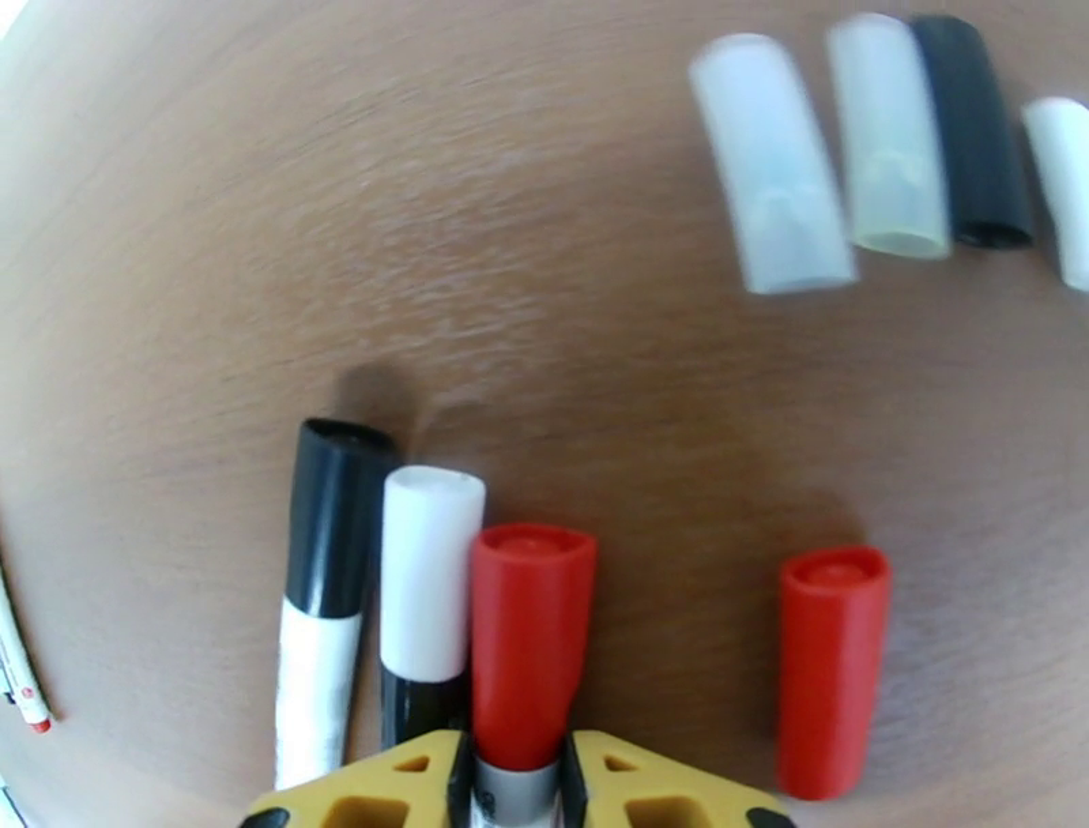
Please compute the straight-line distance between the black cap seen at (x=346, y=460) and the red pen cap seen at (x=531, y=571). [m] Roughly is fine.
0.03
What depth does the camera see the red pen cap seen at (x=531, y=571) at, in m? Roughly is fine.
0.07
